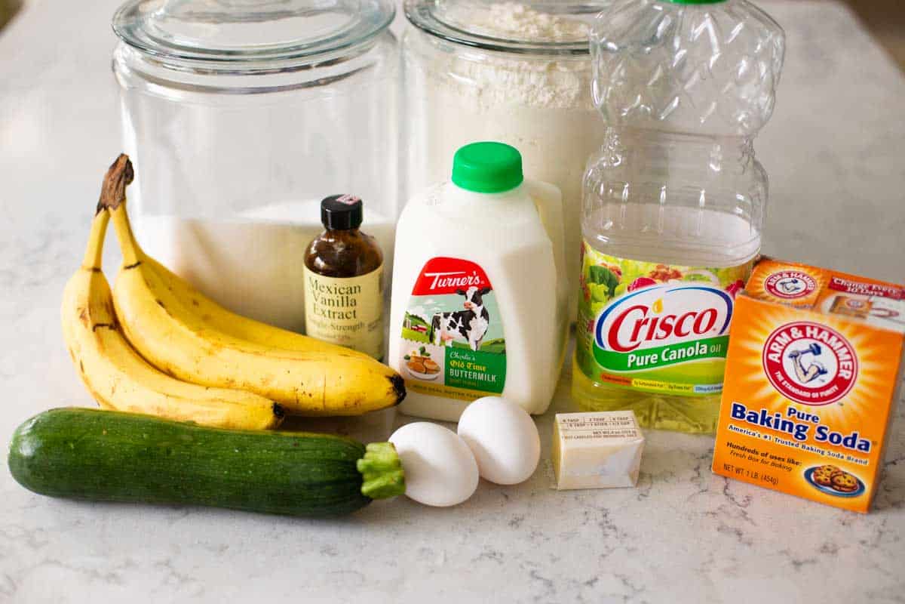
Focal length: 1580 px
How far is the stick of butter from me, looking through this camera (cm)? About 95.1 cm from the camera.
Where along the depth axis is the zucchini, counting from the camera (cm)? Around 92.0 cm.
Estimate how far from the lens the bunch of bananas is. In cm, please. Estimated at 101.0 cm.
Find out if the brown glass bottle @ column 344, row 280 is farther than 200 cm from the camera no
Measure the zucchini @ column 198, row 464 to the stick of butter @ column 596, row 449, straight line. In cm, please. About 23.6 cm apart.
